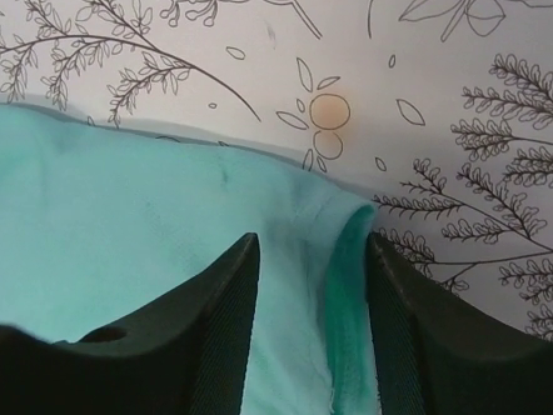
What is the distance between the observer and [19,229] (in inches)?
9.06

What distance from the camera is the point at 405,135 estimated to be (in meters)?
0.135

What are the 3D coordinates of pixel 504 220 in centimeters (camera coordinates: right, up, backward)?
(6.2, -0.4, -13.0)

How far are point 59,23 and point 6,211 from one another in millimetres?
95

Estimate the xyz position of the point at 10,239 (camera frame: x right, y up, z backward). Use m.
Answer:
(-0.122, -0.014, -0.236)

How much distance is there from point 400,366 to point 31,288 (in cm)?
20.5

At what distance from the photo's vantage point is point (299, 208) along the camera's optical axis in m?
0.159

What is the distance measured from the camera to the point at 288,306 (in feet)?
0.559

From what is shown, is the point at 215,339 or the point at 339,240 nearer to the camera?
the point at 215,339

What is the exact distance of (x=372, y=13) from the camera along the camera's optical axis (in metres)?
0.129

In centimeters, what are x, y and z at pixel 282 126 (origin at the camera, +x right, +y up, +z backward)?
(0.2, 2.5, -15.3)

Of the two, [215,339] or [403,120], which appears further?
[403,120]

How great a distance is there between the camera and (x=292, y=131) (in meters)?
0.152

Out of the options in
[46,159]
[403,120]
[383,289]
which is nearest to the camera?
[383,289]

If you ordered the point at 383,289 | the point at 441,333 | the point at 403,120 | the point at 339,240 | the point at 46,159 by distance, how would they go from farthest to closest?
1. the point at 46,159
2. the point at 339,240
3. the point at 403,120
4. the point at 383,289
5. the point at 441,333

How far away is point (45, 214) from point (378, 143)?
5.96 inches

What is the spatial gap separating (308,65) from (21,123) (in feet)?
0.415

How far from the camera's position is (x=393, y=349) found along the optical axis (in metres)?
0.093

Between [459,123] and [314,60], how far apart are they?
4.5 centimetres

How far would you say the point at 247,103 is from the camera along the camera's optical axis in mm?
156

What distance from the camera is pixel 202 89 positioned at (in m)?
0.162

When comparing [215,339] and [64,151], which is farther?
[64,151]

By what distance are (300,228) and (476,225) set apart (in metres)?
0.055
